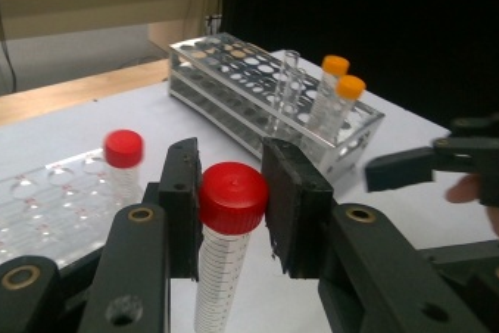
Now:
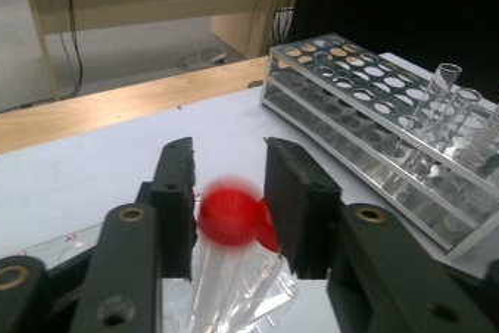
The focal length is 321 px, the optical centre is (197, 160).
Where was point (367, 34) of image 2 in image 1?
[285, 38]
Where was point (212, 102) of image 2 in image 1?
[126, 95]
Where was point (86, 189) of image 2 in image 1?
[5, 171]
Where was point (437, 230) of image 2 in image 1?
hidden
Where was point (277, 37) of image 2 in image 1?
hidden
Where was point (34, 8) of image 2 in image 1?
out of view
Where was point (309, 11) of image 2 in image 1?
[235, 17]
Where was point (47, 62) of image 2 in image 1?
out of view
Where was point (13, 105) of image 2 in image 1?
out of view
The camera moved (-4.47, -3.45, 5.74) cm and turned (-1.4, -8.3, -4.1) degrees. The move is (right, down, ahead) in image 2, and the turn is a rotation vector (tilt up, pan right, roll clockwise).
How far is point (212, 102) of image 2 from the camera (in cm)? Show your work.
In image 1: (126, 95)
Lens distortion: small
Corrected for the turn = (126, 95) rotated by (1.4, 8.3, 4.1) degrees = (178, 85)
Disparity in x = 178 - 212 = -34 px
Pixels from centre = 178 - 197 = -19 px
Depth = (focal length * move right - pixels from centre * move ahead) / disparity = (321 * (-4.47) - (-19) * 5.74) / (-34) = (-1434.87 - (-109.06)) / (-34) = -1325.81 / (-34) = 39.0 cm
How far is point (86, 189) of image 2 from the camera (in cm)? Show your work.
In image 1: (5, 171)
Lens distortion: small
Corrected for the turn = (5, 171) rotated by (1.4, 8.3, 4.1) degrees = (63, 151)
Disparity in y = 151 - 189 = -38 px
Pixels from centre = 151 - 160 = -9 px
Depth = (focal length * move down - pixels from centre * move ahead) / disparity = (321 * (-3.45) - (-9) * 5.74) / (-38) = (-1107.45 - (-51.66)) / (-38) = -1055.79 / (-38) = 27.8 cm
